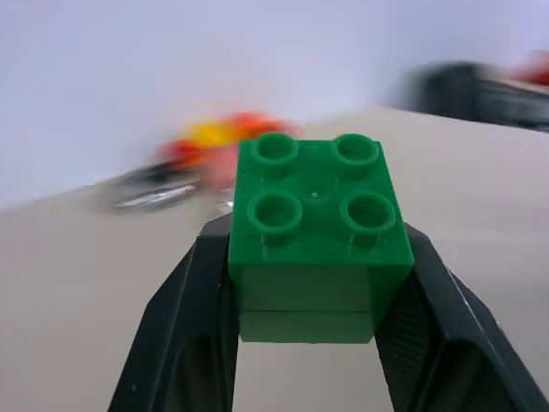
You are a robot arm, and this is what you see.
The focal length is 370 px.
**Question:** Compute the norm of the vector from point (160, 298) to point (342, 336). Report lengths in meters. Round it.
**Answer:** 0.04

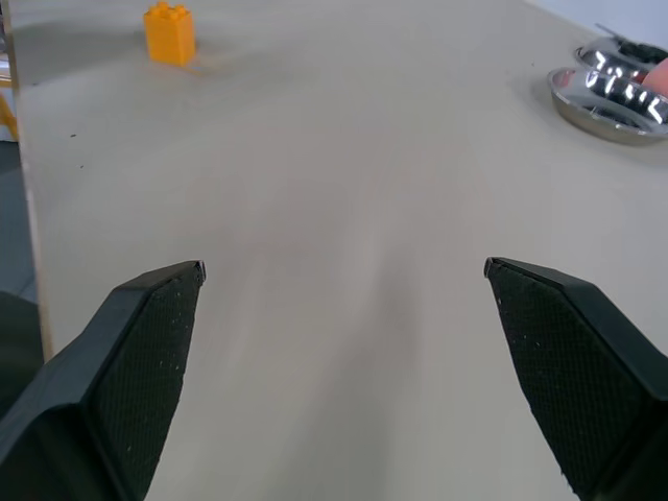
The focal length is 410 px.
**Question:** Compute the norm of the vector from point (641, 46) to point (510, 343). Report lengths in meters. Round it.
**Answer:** 0.74

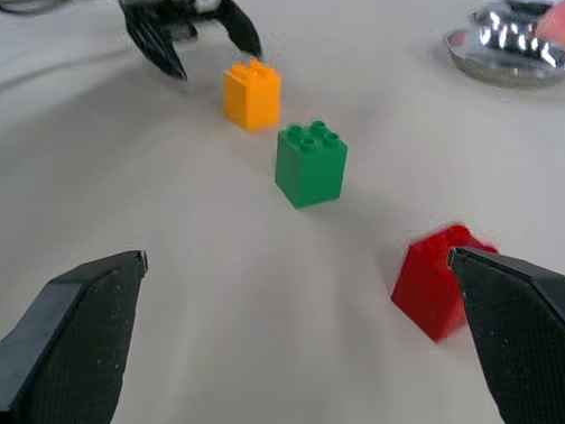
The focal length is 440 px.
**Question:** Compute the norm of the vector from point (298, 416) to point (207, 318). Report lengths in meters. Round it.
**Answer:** 0.06

